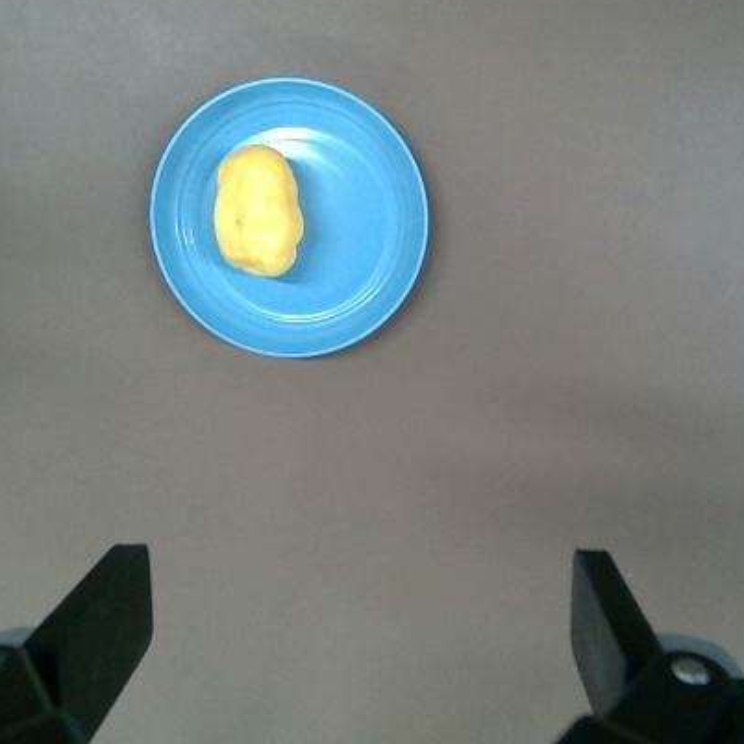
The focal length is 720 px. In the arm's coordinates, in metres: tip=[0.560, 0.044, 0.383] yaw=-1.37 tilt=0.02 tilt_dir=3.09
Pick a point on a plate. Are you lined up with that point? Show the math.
Plate: pixel (374, 252)
Spot straight below the gripper: (398, 315)
Gap right in the image ≈ -0.017 m
Gap up in the image ≈ 0.048 m
Image right, in the arm's axes = (cos(yaw), sin(yaw)) = (cos(-1.37), sin(-1.37)) = (0.199, -0.980)
Image up, in the arm's axes = (-sin(yaw), cos(yaw)) = (0.980, 0.199)
Move = gap right · image right + gap up · image up = -0.017 · (0.199, -0.980) + 0.048 · (0.980, 0.199) = (0.044, 0.026) m
Goal = tip + move = (0.560, 0.044) + (0.044, 0.026) = (0.604, 0.070) m
Distance to move = √(0.044² + 0.026²) = 0.051 m
Lined up (within 0.02 m)? 0.051 ≥ 0.02, so no
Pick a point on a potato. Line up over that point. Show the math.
Potato: pixel (258, 213)
Spot straight below the gripper: (398, 315)
Gap right in the image ≈ -0.092 m
Gap up in the image ≈ 0.079 m
Image right, in the arm's axes = (cos(yaw), sin(yaw)) = (cos(-1.37), sin(-1.37)) = (0.199, -0.980)
Image up, in the arm's axes = (-sin(yaw), cos(yaw)) = (0.980, 0.199)
Move = gap right · image right + gap up · image up = -0.092 · (0.199, -0.980) + 0.079 · (0.980, 0.199) = (0.059, 0.106) m
Goal = tip + move = (0.560, 0.044) + (0.059, 0.106) = (0.619, 0.150) m
Distance to move = √(0.059² + 0.106²) = 0.121 m
Lined up before the move (within 0.02 m)? 0.121 ≥ 0.02, so no
